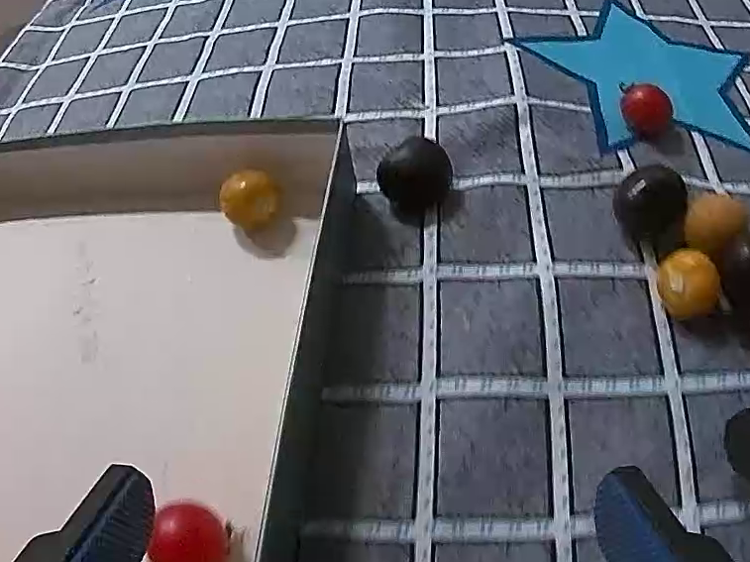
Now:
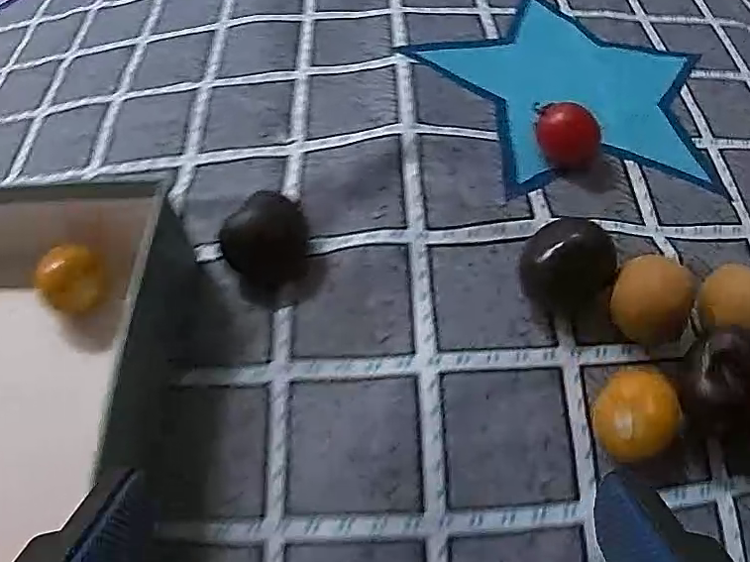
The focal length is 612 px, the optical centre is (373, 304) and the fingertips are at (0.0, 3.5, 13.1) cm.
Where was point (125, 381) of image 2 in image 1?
[316, 273]
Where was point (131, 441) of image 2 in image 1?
[317, 324]
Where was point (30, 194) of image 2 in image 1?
[210, 129]
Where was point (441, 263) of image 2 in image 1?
[551, 199]
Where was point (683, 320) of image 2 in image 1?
[741, 243]
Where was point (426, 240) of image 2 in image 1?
[539, 183]
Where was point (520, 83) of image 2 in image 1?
[606, 71]
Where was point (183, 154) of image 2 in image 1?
[334, 113]
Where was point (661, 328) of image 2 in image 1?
[724, 247]
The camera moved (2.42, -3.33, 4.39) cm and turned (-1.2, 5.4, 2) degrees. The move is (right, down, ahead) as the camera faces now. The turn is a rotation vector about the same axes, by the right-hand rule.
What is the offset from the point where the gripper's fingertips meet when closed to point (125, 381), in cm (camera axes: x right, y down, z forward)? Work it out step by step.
In image 1: (316, 273)
Lens distortion: too large to triangulate
Estimated depth ≈ 12.9 cm
Right of the camera ≈ -5.6 cm
Down from the camera ≈ 1.7 cm
Offset = (right, down, depth) − fingertips = (-5.6, 1.7, 12.9) − (0.0, 3.5, 13.1) = (-5.6, -1.8, -0.2) cm
Between the fingers? no
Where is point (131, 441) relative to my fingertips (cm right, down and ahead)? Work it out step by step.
In image 1: (317, 324)
Lens distortion: too large to triangulate
Estimated depth ≈ 13.0 cm
Right of the camera ≈ -5.6 cm
Down from the camera ≈ 3.1 cm
Offset = (right, down, depth) − fingertips = (-5.6, 3.1, 13.0) − (0.0, 3.5, 13.1) = (-5.6, -0.4, -0.1) cm
Between the fingers? no
